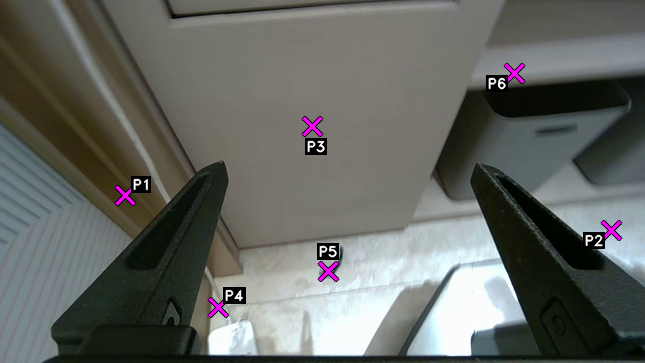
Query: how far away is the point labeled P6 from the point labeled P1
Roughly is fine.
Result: 528 mm.
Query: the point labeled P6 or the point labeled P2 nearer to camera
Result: The point labeled P6.
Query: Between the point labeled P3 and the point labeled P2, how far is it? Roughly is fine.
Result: 784 mm.
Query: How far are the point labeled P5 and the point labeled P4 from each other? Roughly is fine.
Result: 238 mm.
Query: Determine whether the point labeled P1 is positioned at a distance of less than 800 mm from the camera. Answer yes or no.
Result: Yes.
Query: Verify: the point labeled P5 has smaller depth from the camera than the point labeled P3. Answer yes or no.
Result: No.
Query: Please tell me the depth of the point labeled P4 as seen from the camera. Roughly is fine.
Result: 674 mm.
